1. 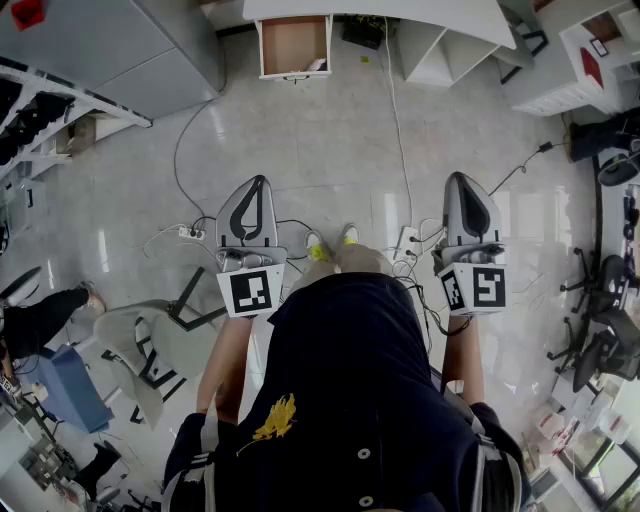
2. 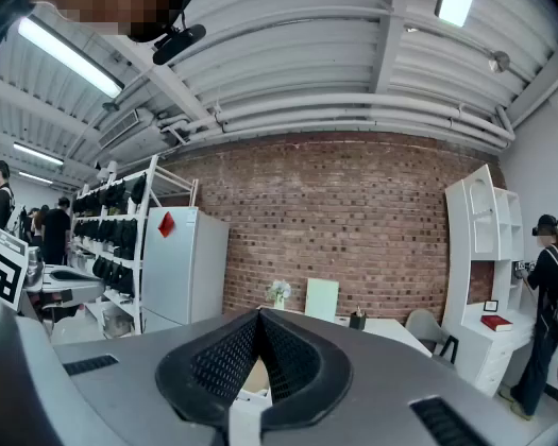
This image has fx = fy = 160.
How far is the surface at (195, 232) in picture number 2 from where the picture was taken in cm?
About 100 centimeters.
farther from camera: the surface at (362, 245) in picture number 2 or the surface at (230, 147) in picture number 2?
The surface at (230, 147) in picture number 2.
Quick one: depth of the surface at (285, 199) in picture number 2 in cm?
About 153 centimeters.
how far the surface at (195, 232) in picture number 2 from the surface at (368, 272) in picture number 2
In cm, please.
About 142 centimeters.
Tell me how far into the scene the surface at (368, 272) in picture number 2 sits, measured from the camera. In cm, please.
About 128 centimeters.
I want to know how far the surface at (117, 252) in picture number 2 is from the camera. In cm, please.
About 107 centimeters.
